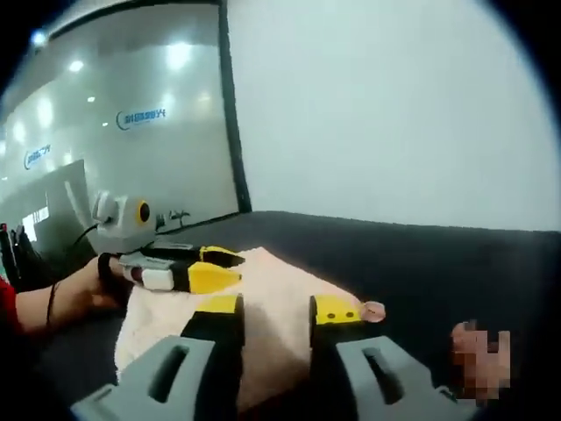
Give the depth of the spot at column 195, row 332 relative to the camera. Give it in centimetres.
6.0cm.

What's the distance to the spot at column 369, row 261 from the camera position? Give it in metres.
0.231m.

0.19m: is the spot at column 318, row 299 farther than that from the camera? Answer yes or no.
No.

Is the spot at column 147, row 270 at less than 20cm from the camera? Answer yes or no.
Yes.

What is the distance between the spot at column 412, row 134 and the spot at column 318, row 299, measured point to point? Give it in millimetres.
372mm.

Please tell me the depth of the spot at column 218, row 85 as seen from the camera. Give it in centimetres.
77.8cm.

